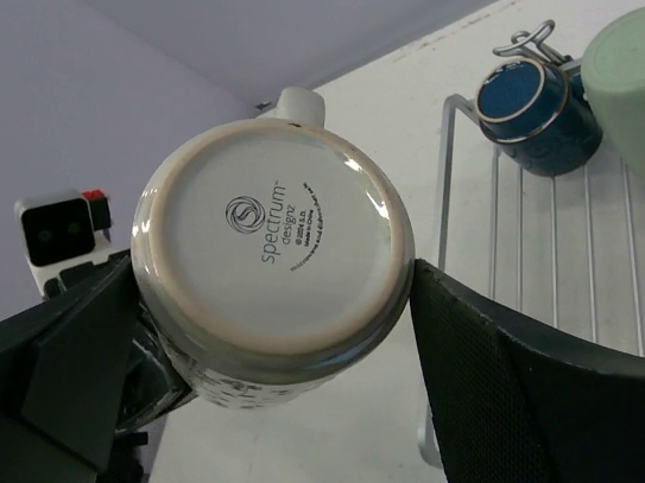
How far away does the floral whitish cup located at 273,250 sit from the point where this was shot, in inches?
5.0 in.
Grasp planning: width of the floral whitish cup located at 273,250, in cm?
About 7.7 cm, judging by the image.
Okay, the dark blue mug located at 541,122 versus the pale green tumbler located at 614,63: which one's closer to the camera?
The pale green tumbler.
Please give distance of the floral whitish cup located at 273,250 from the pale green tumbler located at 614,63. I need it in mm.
It's about 229 mm.
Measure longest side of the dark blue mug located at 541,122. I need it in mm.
96 mm, roughly.
